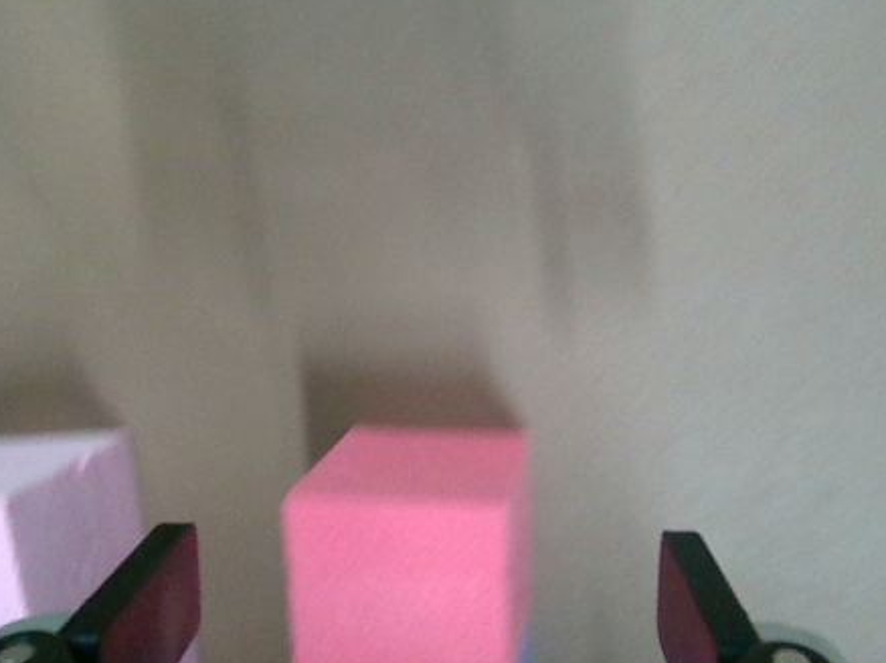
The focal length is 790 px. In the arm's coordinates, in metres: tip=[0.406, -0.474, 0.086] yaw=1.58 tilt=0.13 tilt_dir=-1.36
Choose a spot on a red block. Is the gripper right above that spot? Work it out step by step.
Red block: pixel (409, 560)
Spot straight below the gripper: (448, 527)
Gap right in the image: about -0.010 m
Gap up in the image: about -0.009 m
Image right, in the arm's axes = (cos(yaw), sin(yaw)) = (cos(1.58), sin(1.58)) = (-0.009, 1.000)
Image up, in the arm's axes = (-sin(yaw), cos(yaw)) = (-1.000, -0.009)
Move = gap right * image right + gap up * image up = -0.010 * (-0.009, 1.000) + (-0.009) * (-1.000, -0.009) = (0.009, -0.010) m
Goal = tip + move = (0.406, -0.474) + (0.009, -0.010) = (0.415, -0.484) m
Distance to move = sqrt(0.009^2 + (-0.010)^2) = 0.013 m
Lined up (within 0.02 m)? 0.013 < 0.02, so yes
